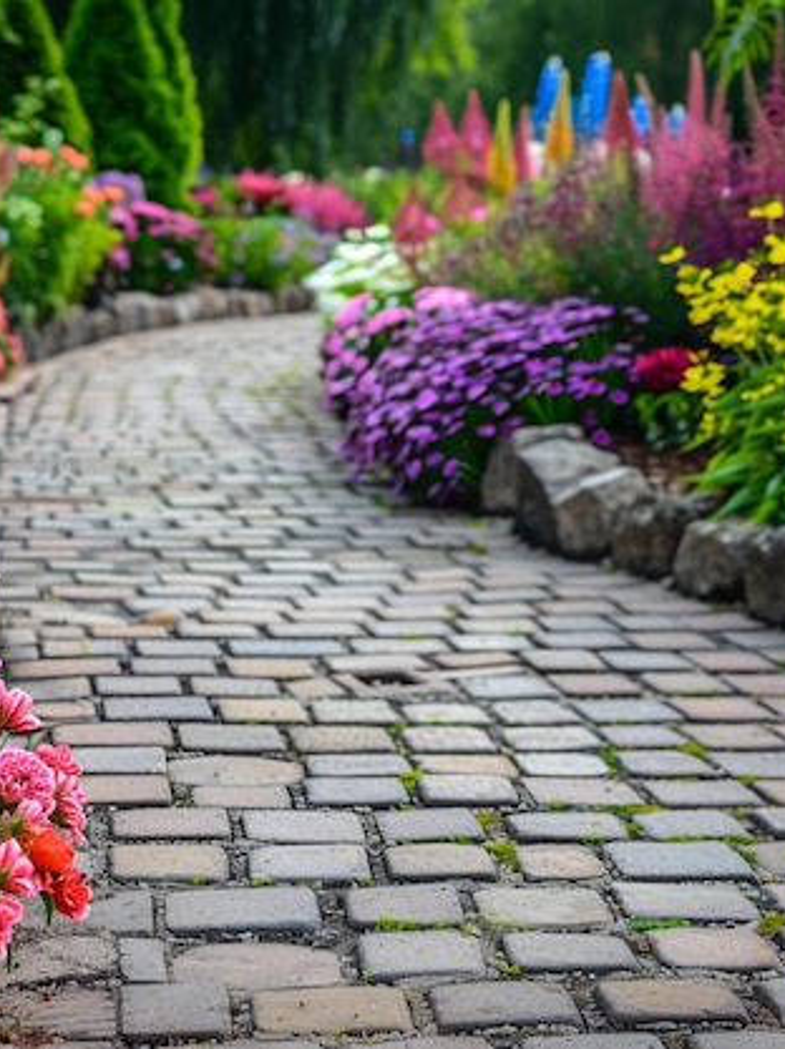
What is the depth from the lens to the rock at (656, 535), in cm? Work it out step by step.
Opposite edges: (691, 493), (637, 575)
Physical size across the line of sight ≈ 29.8 cm
Apparent size = √((691 − 637)² + (575 − 493)²) = 98 px
Focal length ≈ 1860 px
Distance = focal length × physical size / apparent size = 1860 × 29.8 / 98 = 565.6 cm
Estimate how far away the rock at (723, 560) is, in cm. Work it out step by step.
Opposite edges: (729, 519), (703, 598)
Physical size across the line of sight ≈ 23.9 cm
Apparent size = √((729 − 703)² + (598 − 519)²) = 83 px
Distance = focal length × physical size / apparent size = 1860 × 23.9 / 83 = 535.6 cm
